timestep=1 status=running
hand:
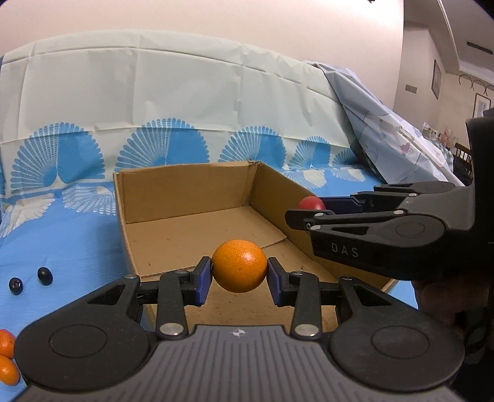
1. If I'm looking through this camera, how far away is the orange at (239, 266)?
around 134 millimeters
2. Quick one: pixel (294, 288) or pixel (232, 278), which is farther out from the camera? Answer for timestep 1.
pixel (232, 278)
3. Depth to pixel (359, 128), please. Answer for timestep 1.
around 932 millimeters
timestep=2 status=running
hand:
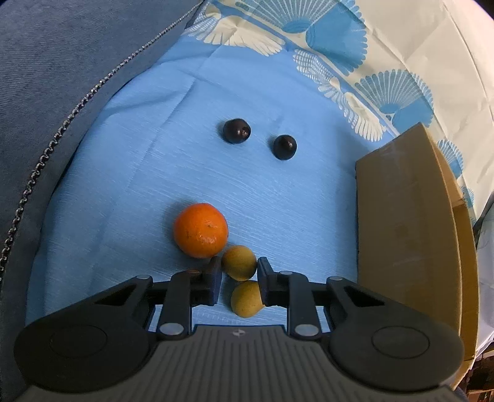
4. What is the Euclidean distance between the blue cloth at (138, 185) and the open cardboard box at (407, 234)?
around 273 millimeters
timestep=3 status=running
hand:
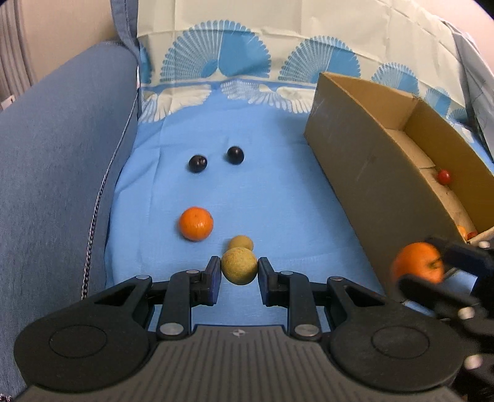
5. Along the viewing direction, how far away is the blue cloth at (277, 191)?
around 321 millimeters
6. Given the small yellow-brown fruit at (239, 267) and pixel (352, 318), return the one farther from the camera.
the small yellow-brown fruit at (239, 267)
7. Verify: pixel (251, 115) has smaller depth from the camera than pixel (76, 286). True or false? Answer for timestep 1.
false
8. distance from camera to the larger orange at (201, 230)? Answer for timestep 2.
around 147 millimeters
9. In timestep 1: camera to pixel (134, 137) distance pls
around 513 millimeters
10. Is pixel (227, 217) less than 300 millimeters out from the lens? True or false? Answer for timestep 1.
false
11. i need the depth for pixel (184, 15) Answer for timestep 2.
around 225 millimeters
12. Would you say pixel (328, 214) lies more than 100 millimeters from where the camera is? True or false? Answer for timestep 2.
true
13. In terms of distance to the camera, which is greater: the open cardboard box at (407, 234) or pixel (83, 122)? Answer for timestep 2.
the open cardboard box at (407, 234)
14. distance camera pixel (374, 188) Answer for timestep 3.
around 241 millimeters
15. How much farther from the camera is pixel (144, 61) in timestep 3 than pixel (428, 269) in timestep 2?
259 millimeters
